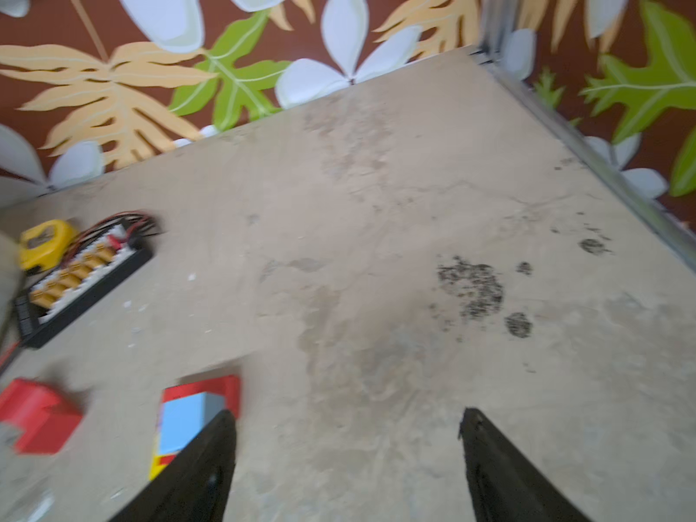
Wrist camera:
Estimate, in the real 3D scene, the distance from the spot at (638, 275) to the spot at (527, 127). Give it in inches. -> approx. 7.1 in
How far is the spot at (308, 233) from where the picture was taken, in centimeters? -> approx. 31.0 cm
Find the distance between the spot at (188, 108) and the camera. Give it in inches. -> approx. 17.0 in
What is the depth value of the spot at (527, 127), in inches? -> approx. 12.9 in
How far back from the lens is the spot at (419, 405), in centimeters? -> approx. 21.4 cm
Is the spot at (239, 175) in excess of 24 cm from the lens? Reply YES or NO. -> YES
